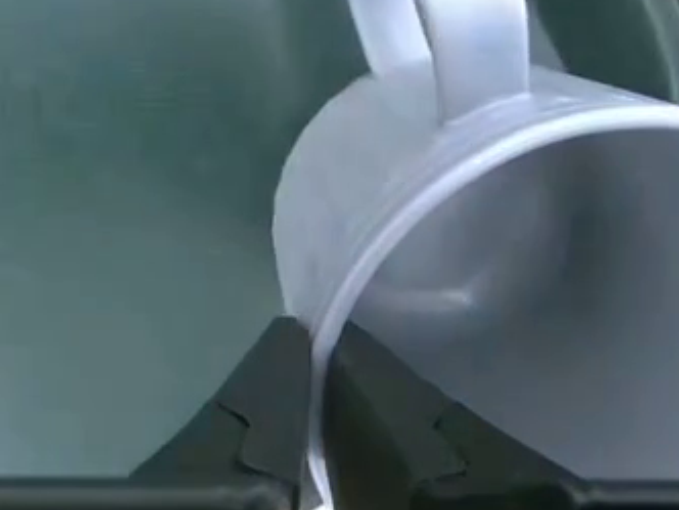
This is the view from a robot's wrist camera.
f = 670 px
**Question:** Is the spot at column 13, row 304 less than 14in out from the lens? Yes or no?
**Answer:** Yes.

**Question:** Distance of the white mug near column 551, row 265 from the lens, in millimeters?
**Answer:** 160mm.

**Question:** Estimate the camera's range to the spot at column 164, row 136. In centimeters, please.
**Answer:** 17.3cm.

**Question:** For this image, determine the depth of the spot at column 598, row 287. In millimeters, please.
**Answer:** 153mm.

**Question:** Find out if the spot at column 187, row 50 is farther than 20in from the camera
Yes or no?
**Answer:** No.

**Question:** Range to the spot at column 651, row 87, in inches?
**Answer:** 7.1in.

